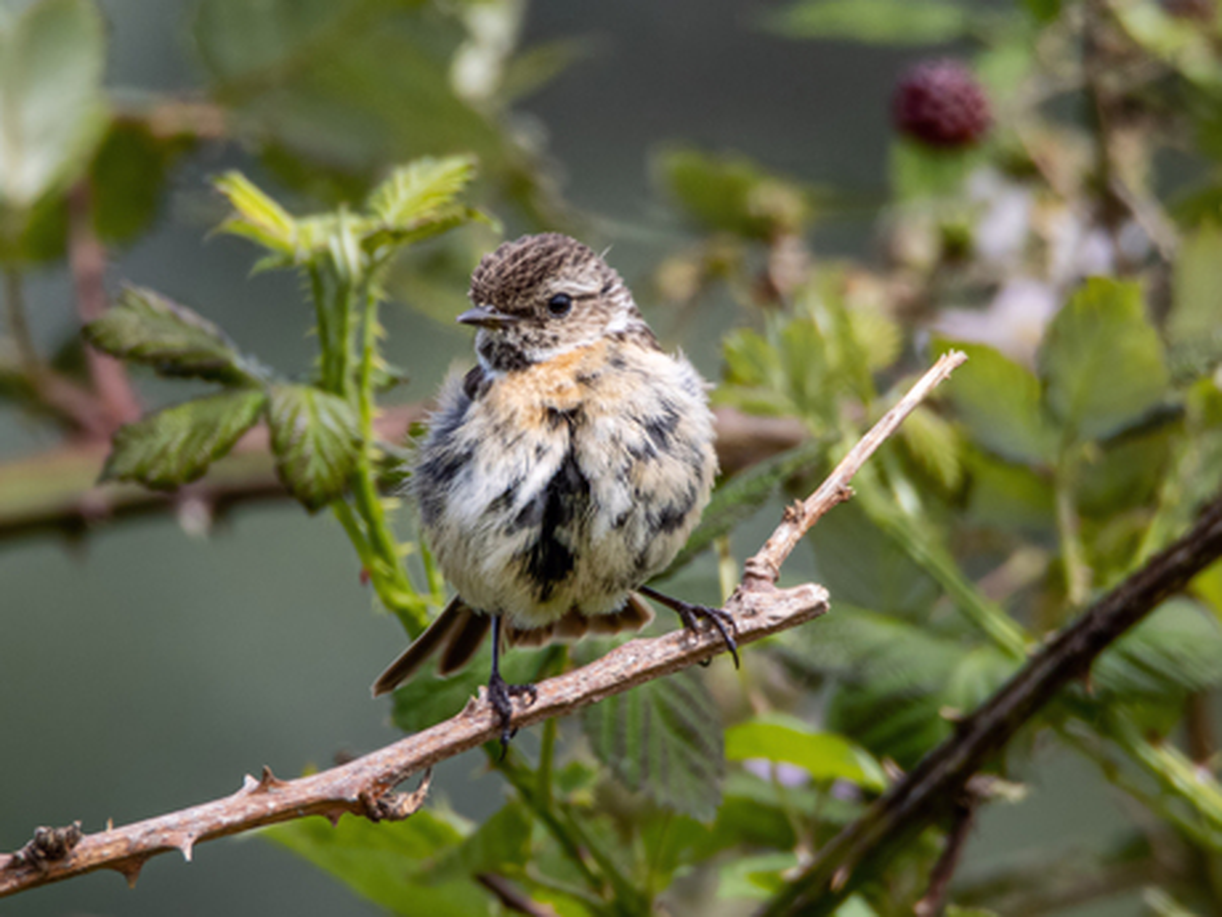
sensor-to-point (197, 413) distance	34 centimeters
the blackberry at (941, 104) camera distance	47 centimeters
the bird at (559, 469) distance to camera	37 centimeters
